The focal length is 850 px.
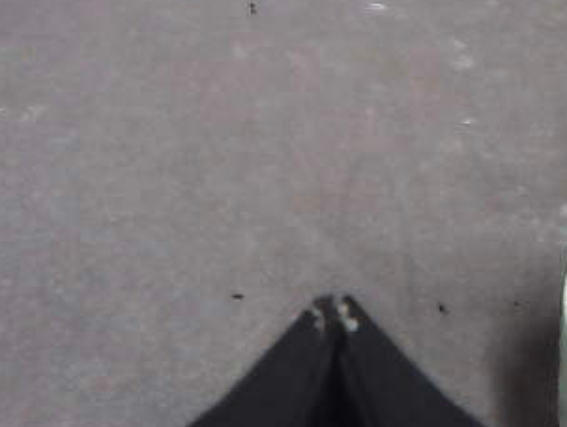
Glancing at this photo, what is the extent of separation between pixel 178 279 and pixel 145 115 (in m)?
0.119

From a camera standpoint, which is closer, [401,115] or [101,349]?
[101,349]

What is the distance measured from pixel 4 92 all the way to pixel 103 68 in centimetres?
5.1

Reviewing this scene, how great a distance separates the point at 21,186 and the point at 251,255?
0.104 meters

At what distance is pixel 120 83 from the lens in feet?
1.417

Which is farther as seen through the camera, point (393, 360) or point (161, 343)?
point (161, 343)

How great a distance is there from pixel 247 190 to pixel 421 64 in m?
0.154

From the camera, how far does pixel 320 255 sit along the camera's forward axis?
0.331 m

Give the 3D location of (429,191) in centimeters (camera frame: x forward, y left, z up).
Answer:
(36.8, -6.4, 0.9)

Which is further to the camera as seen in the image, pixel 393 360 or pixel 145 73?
pixel 145 73

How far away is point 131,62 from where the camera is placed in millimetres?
449

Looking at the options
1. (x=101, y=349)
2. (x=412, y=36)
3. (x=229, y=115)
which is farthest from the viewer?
(x=412, y=36)

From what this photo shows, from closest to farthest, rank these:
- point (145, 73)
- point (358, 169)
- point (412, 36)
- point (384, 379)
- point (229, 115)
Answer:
point (384, 379)
point (358, 169)
point (229, 115)
point (145, 73)
point (412, 36)

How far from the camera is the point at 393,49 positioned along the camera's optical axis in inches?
18.79

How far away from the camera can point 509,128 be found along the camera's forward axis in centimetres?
41.4

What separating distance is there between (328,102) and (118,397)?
0.669ft

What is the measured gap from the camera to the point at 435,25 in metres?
0.506

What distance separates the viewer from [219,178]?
0.369 m

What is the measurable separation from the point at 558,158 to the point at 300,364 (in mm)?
317

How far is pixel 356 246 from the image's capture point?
0.337 metres

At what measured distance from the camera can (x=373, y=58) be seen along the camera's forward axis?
18.40 inches

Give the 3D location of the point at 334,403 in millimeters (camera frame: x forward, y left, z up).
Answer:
(116, -7, -25)

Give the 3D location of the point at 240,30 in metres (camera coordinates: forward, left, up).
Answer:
(0.487, 0.025, 0.106)
